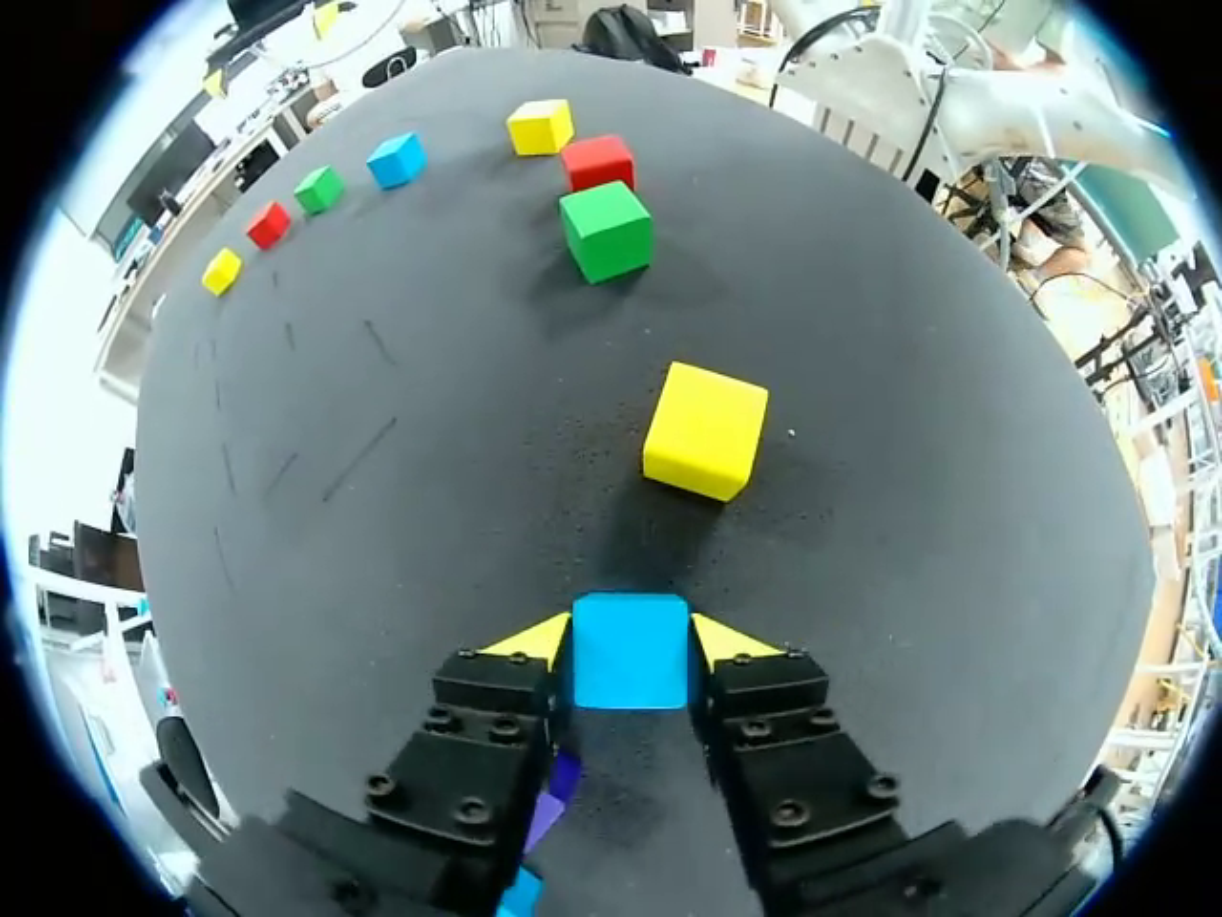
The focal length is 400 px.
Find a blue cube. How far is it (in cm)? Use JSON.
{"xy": [631, 650], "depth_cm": 9.9}
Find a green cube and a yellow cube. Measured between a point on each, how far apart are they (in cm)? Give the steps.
Green cube: pixel (606, 230), depth: about 13.4 cm
Yellow cube: pixel (705, 430), depth: about 10.9 cm
Difference in the image plane: about 8.6 cm
Depth difference = 13.4 - 10.9 = 2.5 cm
Total distance = sqrt(difference in the image plane^2 + depth difference^2) = sqrt(8.6^2 + 2.5^2) = 9.0 cm
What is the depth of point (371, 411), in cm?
15.2
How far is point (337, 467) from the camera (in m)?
0.15
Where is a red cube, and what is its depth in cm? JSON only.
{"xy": [596, 161], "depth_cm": 14.7}
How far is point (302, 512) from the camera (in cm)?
14.2
